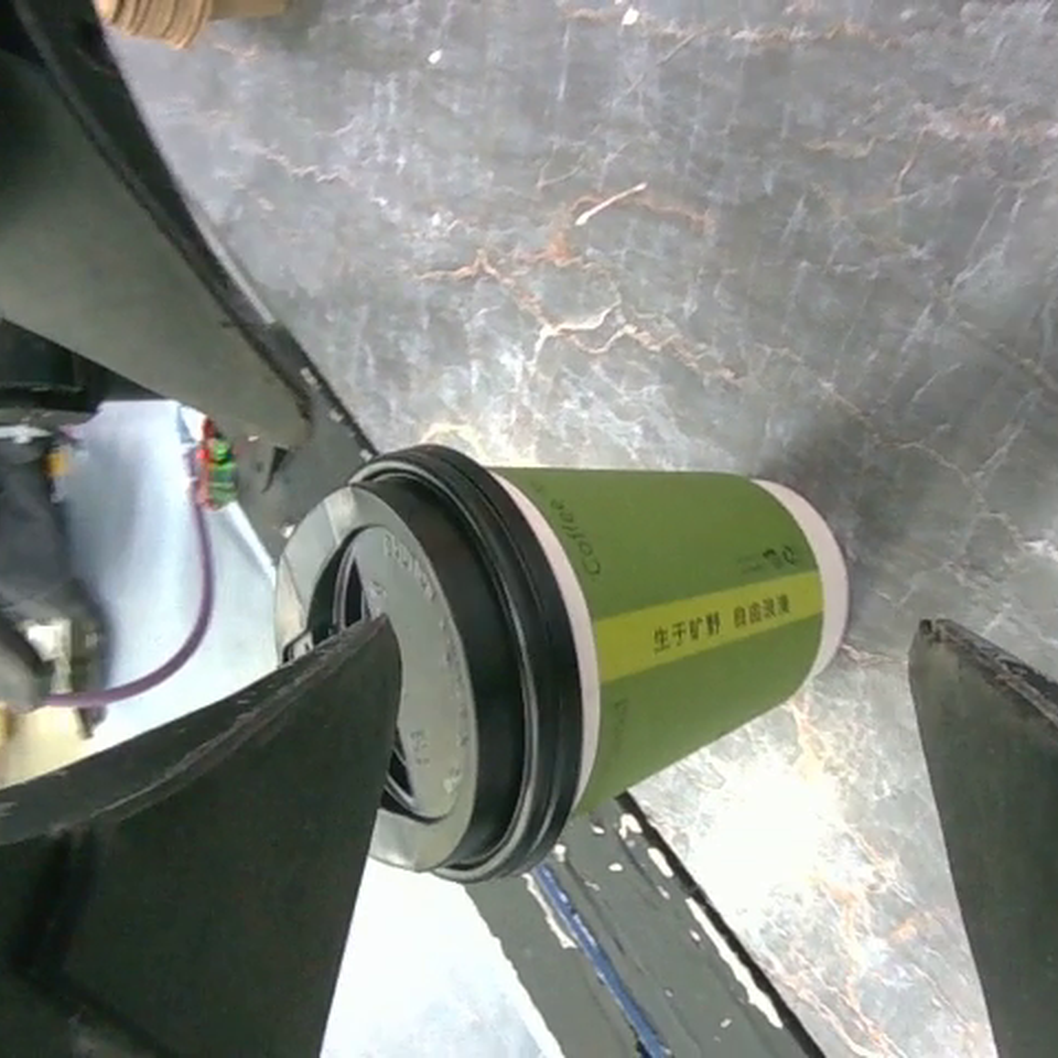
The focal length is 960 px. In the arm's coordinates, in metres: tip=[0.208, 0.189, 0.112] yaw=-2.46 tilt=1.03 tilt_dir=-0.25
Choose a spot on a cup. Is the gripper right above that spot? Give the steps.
Cup: pixel (682, 607)
Spot straight below the gripper: (973, 561)
Gap right in the picture ≈ -0.029 m
Gap up in the picture ≈ -0.005 m
Picture right, in the arm's axes = (cos(yaw), sin(yaw)) = (cos(-2.46), sin(-2.46)) = (-0.777, -0.630)
Picture up, in the arm's axes = (-sin(yaw), cos(yaw)) = (0.630, -0.777)
Move = gap right × picture right + gap up × picture up = -0.029 × (-0.777, -0.630) + (-0.005) × (0.630, -0.777) = (0.019, 0.022) m
New position = tip + move = (0.208, 0.189) + (0.019, 0.022) = (0.227, 0.211) m
Distance to move = √(0.019² + 0.022²) = 0.029 m
Lined up (within 0.02 m)? 0.029 ≥ 0.02, so no
